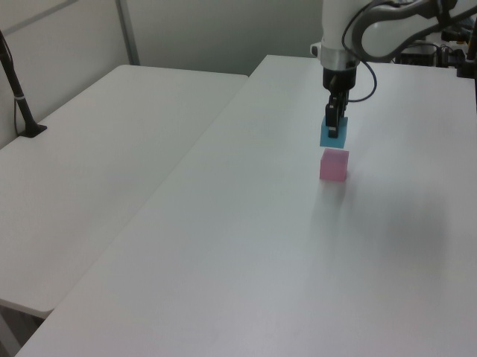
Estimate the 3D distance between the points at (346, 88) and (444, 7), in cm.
27.8
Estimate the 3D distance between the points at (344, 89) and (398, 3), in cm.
21.2
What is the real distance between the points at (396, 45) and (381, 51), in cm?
2.8
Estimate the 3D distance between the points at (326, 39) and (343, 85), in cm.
11.2
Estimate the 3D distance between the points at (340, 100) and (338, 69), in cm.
9.1
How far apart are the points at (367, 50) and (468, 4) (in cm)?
18.2
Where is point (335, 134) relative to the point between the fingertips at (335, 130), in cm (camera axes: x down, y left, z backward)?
1.4, 0.7, 3.2
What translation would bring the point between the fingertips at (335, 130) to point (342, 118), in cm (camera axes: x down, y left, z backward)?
-3.1, -1.8, -0.6
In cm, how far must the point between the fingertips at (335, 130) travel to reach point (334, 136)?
4.1
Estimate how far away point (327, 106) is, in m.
1.04
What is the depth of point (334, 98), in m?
1.05
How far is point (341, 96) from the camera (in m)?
1.07
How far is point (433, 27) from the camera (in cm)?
82.2
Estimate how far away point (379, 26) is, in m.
0.84
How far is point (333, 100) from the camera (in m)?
1.05
